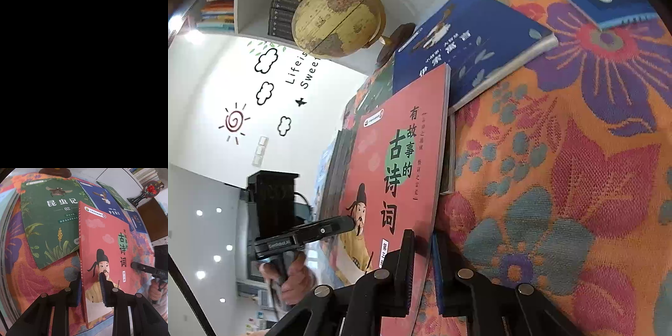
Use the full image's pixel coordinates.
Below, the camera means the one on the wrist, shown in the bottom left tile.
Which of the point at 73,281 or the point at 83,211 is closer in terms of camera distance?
the point at 73,281

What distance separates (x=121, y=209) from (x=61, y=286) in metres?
0.346

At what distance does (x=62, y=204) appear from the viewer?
130 millimetres

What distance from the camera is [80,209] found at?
13.0cm

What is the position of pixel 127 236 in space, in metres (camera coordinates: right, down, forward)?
(0.124, -0.044, 0.200)

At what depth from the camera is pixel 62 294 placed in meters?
0.070

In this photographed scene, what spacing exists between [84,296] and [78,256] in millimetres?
62

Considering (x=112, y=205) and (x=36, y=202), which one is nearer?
(x=36, y=202)

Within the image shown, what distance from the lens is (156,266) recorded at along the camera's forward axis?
0.189m

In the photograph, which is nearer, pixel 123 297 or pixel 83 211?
pixel 123 297

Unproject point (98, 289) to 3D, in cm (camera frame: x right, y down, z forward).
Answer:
(2.3, 6.2, 11.9)

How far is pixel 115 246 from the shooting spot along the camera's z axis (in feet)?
0.529

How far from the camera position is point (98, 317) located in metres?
0.107

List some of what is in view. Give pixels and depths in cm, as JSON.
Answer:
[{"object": "green insect book", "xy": [49, 219], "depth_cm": 11.1}, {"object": "small blue book", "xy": [137, 222], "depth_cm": 33.5}, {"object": "red book", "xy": [104, 240], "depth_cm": 14.5}]

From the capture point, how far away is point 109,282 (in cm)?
9.1

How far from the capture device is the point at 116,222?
18.1 cm

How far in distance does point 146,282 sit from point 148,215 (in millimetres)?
603

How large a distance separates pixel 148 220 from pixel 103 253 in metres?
0.686
